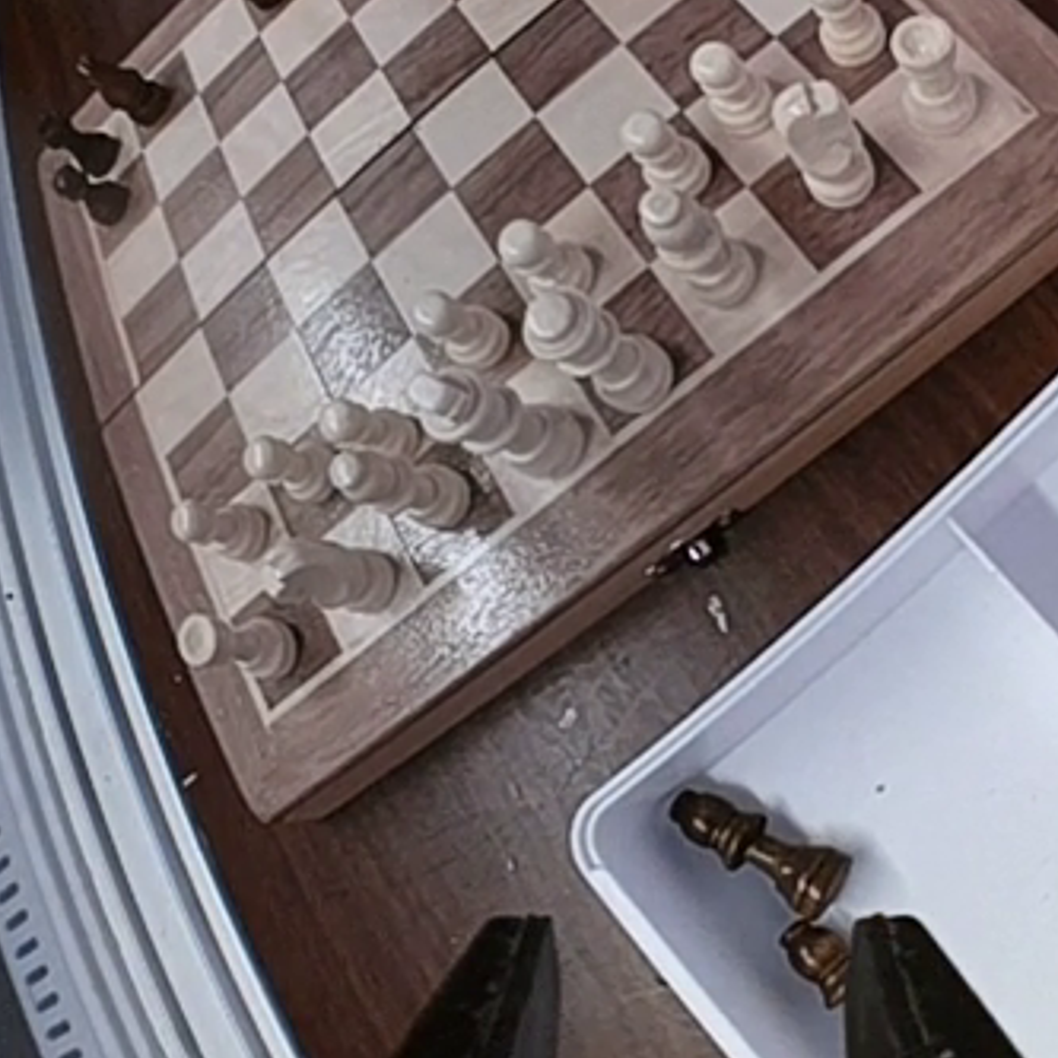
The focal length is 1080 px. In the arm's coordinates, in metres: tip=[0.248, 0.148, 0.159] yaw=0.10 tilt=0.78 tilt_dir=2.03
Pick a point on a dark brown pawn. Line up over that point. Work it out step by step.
Dark brown pawn: at (713, 824)
Spot straight below the gripper: (920, 827)
Error right in the picture ≈ -0.046 m
Error up in the picture ≈ 0.003 m
Picture right, in the arm's axes = (cos(yaw), sin(yaw)) = (cos(0.10), sin(0.10)) = (0.995, 0.100)
Picture up, in the arm's axes = (-sin(yaw), cos(yaw)) = (-0.100, 0.995)
Move = error right * picture right + error up * picture up = -0.046 * (0.995, 0.100) + 0.003 * (-0.100, 0.995) = (-0.046, -0.002) m
New position = tip + move = (0.248, 0.148) + (-0.046, -0.002) = (0.202, 0.146) m
Length of the move = sqrt((-0.046)^2 + (-0.002)^2) = 0.046 m
Lined up to begin with (within 0.02 m)? 0.046 >= 0.02, so no
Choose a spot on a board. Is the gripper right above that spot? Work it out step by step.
Board: at (446, 77)
Spot straight below the gripper: (920, 827)
Error right in the picture ≈ -0.118 m
Error up in the picture ≈ 0.205 m
Picture right, in the arm's axes = (cos(yaw), sin(yaw)) = (cos(0.10), sin(0.10)) = (0.995, 0.100)
Picture up, in the arm's axes = (-sin(yaw), cos(yaw)) = (-0.100, 0.995)
Move = error right * picture right + error up * picture up = -0.118 * (0.995, 0.100) + 0.205 * (-0.100, 0.995) = (-0.138, 0.192) m
New position = tip + move = (0.248, 0.148) + (-0.138, 0.192) = (0.110, 0.340) m
Length of the move = sqrt((-0.138)^2 + 0.192^2) = 0.236 m
Lined up (within 0.02 m)? 0.236 >= 0.02, so no
